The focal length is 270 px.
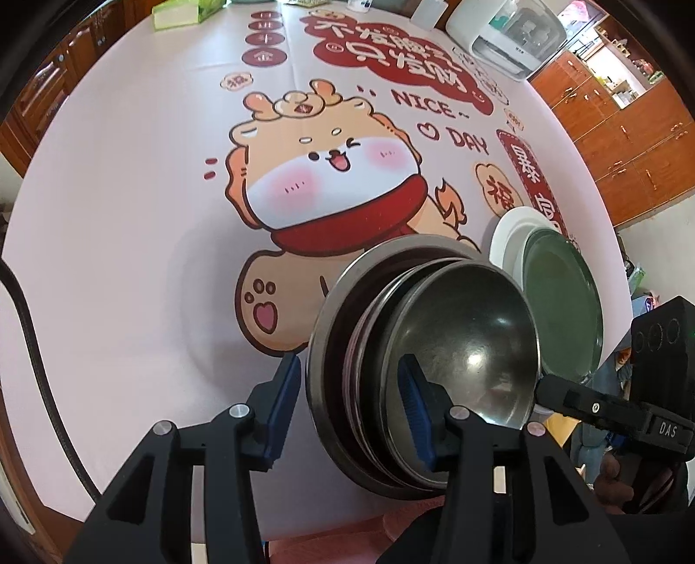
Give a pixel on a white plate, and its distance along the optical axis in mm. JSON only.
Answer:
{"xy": [508, 242], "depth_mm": 213}

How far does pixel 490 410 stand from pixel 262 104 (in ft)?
0.99

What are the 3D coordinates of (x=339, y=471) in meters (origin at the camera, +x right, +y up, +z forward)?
(-0.004, -0.119, 0.151)

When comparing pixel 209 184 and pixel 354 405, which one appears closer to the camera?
pixel 354 405

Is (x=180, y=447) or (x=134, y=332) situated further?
(x=134, y=332)

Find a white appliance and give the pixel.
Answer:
(508, 40)

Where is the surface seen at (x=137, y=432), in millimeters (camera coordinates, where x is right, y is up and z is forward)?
(-136, -90, 117)

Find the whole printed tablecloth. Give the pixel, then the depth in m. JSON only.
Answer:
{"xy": [329, 174], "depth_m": 0.196}

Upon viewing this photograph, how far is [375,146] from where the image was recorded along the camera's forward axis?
0.713 feet

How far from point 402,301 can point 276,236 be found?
10.7cm

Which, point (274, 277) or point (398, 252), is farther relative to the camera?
point (274, 277)

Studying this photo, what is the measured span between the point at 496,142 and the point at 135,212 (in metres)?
0.43

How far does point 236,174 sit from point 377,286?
5.45 inches

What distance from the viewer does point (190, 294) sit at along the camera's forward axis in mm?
149

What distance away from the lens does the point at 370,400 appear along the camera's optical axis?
0.10 metres

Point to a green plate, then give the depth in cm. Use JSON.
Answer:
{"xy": [564, 313], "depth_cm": 21.1}

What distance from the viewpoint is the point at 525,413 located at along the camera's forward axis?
11.8 centimetres

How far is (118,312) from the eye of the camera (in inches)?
5.13

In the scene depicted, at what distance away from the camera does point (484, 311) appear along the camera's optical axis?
0.442 ft

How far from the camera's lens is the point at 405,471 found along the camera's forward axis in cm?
9.6

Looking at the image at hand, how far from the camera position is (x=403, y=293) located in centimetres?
10.7
